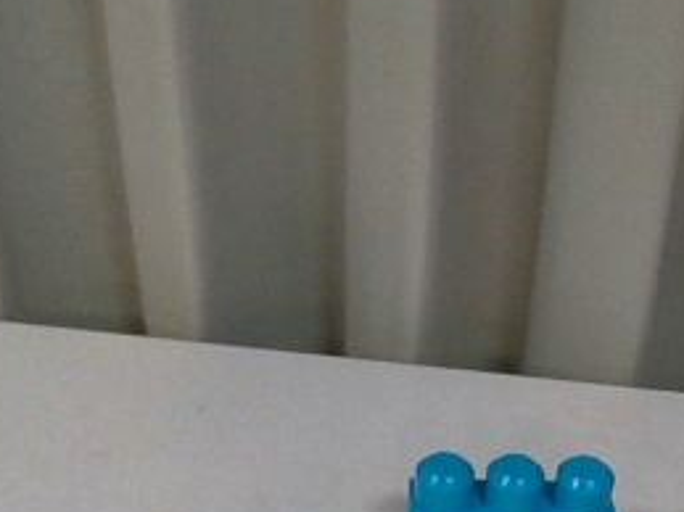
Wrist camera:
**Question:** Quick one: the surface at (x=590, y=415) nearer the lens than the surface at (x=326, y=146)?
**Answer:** Yep.

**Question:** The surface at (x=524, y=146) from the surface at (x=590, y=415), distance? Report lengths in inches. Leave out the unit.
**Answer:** 7.1

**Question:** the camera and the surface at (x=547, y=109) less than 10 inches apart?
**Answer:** Nope.

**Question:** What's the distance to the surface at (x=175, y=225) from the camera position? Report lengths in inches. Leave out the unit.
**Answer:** 27.4

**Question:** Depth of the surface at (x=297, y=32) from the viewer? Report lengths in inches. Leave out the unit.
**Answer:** 26.8

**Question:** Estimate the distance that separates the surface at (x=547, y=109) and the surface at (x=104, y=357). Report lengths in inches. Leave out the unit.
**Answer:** 12.5

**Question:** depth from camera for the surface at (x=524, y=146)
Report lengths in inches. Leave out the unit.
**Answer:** 27.0

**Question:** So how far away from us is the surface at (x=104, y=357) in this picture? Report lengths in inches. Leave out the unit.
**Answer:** 26.3

